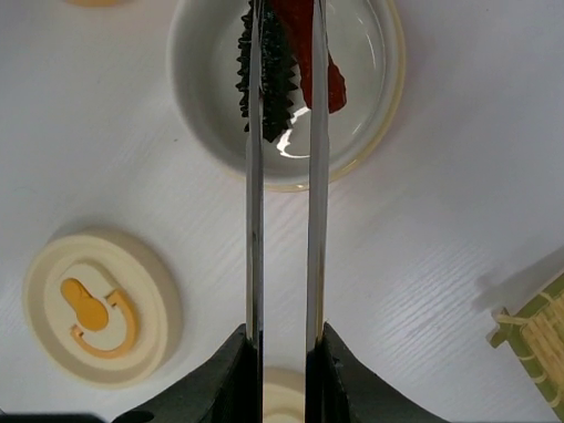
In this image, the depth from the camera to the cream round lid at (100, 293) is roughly 29.5 cm.
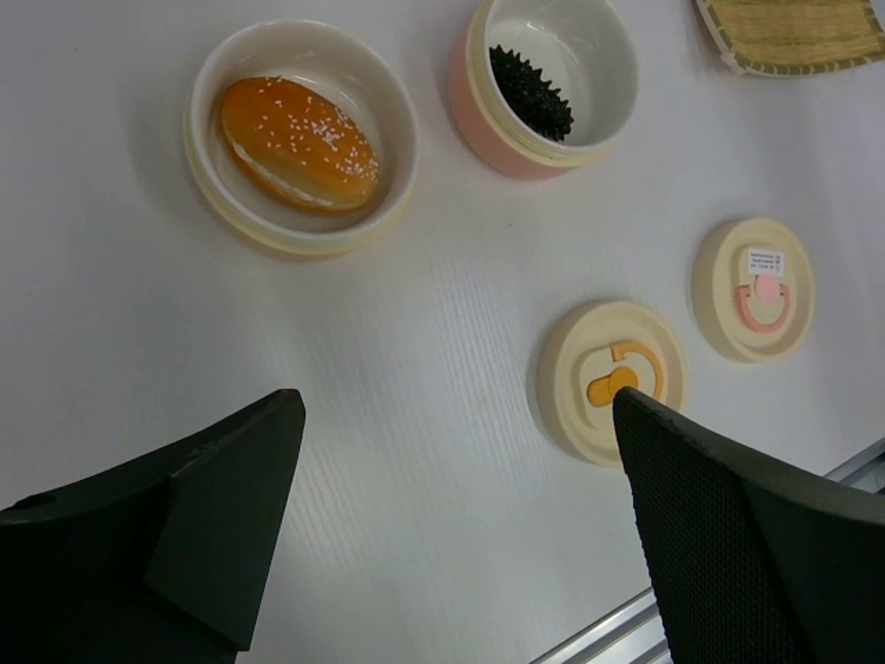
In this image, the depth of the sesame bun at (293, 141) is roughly 25.0 cm.
